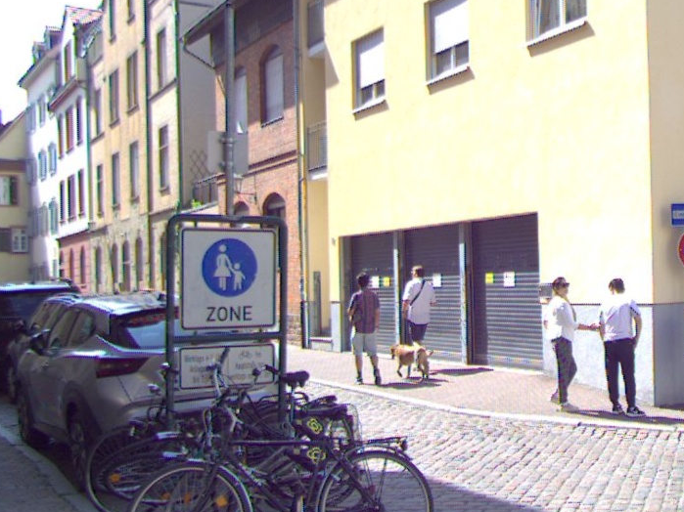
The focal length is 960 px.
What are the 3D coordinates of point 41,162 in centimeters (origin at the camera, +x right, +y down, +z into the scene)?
(-1658, -502, 5879)

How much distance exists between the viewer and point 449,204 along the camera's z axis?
1671 centimetres

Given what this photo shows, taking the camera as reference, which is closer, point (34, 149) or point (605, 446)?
point (605, 446)

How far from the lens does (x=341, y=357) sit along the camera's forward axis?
18.8m

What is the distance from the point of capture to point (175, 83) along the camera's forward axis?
3360cm

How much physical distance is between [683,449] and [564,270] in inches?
204

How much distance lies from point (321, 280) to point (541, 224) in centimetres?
952

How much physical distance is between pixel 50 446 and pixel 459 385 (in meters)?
5.72

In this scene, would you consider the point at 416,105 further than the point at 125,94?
No

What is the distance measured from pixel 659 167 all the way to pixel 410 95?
6.66m

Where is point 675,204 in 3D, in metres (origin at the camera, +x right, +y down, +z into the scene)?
(4.33, -0.66, 12.03)

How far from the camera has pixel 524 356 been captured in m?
15.1

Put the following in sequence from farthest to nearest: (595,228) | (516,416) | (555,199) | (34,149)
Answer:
1. (34,149)
2. (555,199)
3. (595,228)
4. (516,416)

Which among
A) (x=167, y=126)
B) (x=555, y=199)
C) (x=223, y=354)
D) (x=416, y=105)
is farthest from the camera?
(x=167, y=126)

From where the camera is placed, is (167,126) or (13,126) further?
(13,126)

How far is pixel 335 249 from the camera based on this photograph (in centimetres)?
2135

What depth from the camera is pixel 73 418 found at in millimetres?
8419

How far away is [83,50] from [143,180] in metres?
13.3

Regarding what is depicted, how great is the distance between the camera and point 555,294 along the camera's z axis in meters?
11.9

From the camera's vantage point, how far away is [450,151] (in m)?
16.7

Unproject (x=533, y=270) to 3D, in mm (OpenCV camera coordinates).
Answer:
(2905, 195, 14306)

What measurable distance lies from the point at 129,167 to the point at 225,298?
33.1 metres

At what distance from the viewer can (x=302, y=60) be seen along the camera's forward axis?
23039mm
